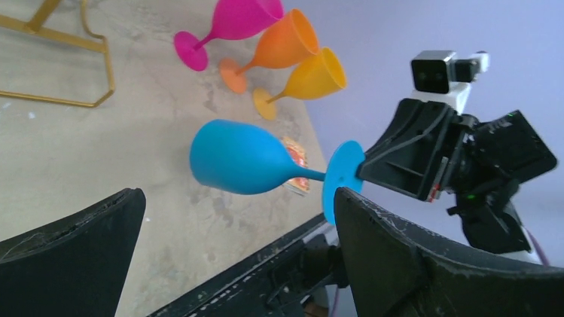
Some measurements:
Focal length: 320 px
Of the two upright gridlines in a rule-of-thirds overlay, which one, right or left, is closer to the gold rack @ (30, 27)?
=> left
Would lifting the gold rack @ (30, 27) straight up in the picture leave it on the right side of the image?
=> no
